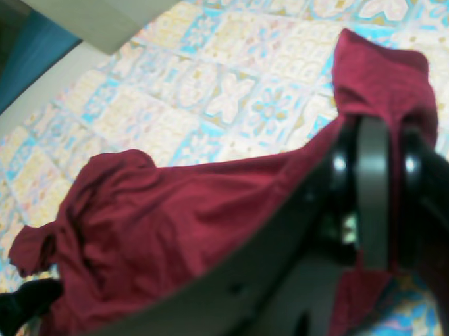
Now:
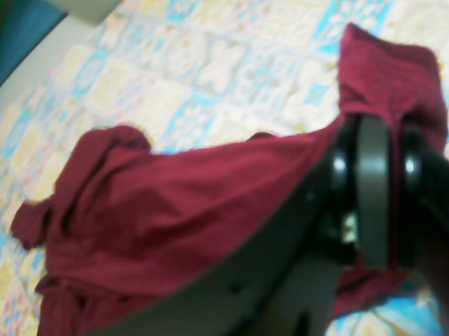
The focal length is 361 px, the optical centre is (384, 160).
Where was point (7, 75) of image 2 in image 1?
[17, 96]
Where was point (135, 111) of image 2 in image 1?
[143, 138]
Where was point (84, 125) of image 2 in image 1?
[91, 150]
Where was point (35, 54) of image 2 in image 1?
[47, 77]
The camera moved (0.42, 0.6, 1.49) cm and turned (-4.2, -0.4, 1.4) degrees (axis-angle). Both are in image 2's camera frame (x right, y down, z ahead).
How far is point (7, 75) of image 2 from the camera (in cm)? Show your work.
Same point in image 1: (17, 96)
Lens distortion: too large to triangulate
Depth by eye ≈ 88.2 cm
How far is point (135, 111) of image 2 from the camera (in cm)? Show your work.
Same point in image 1: (143, 138)
Lens distortion: small
With the camera's turn undone = (143, 138) rotated by (4.2, 0.4, -1.4) degrees = (144, 117)
Disparity in x = 144 − 135 = 9 px, too small to triangulate
Depth by eye ≈ 51.8 cm
